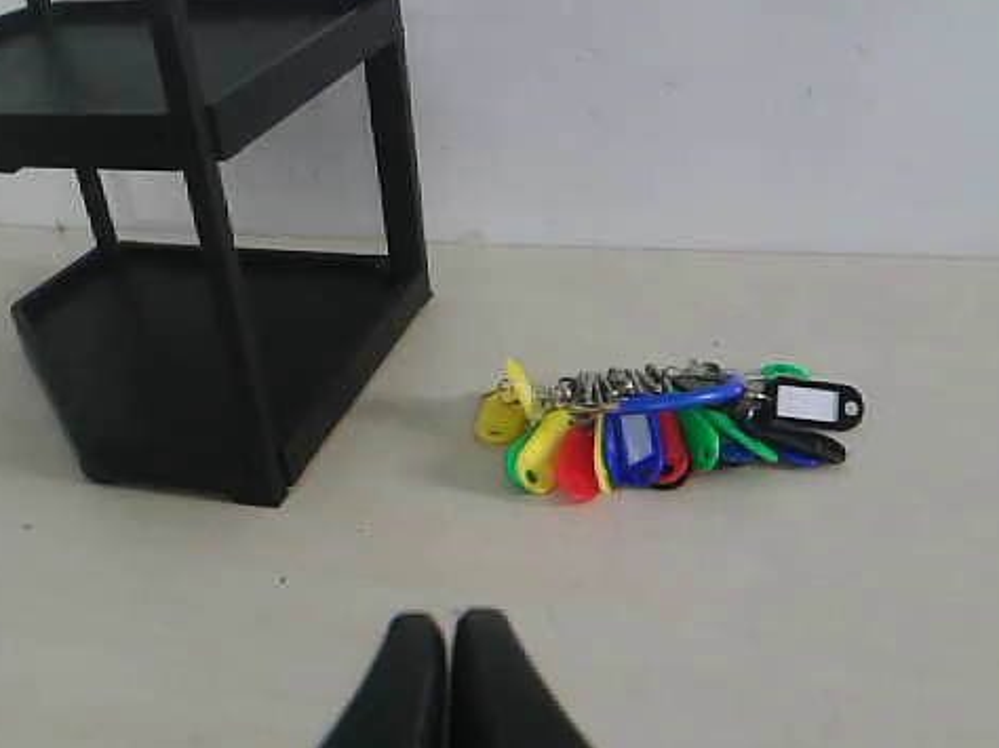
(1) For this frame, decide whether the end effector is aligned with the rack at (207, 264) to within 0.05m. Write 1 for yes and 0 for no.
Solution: 0
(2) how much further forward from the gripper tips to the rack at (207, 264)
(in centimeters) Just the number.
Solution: 31.0
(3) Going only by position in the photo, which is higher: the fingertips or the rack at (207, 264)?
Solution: the rack at (207, 264)
